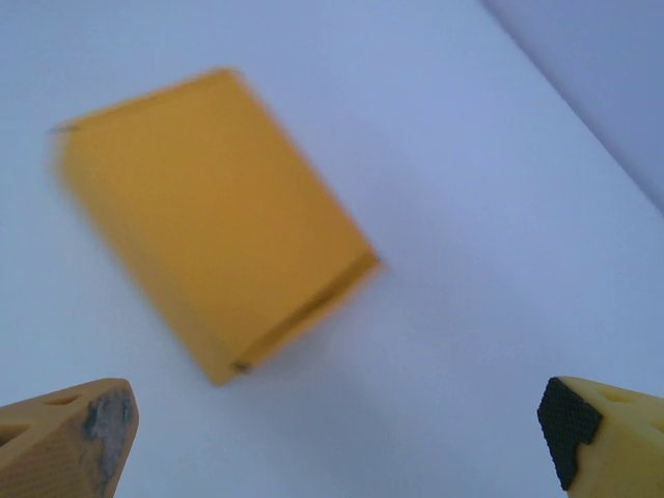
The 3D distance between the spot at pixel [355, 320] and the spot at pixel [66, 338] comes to 6 inches.
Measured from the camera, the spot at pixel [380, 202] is 12 inches away.
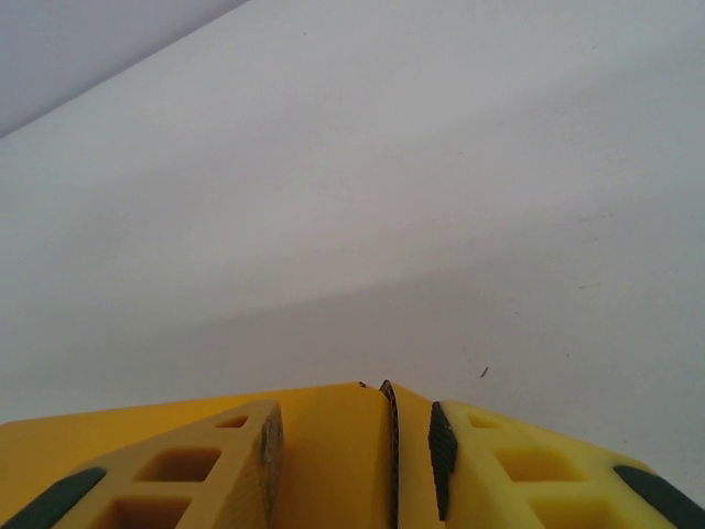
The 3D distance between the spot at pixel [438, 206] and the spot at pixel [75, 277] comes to 13 inches.
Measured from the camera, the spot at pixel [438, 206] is 9 inches away.
